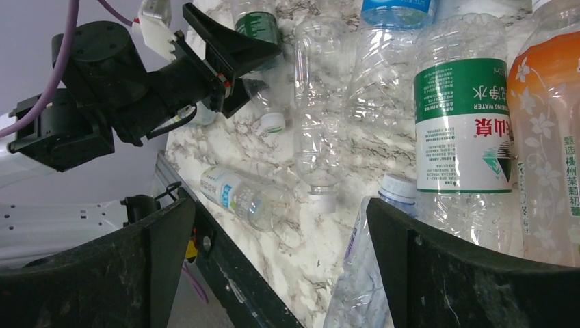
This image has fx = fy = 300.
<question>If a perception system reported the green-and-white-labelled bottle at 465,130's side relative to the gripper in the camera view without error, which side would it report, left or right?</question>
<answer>right</answer>
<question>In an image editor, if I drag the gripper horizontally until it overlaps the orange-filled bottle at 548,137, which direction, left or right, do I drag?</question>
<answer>right</answer>
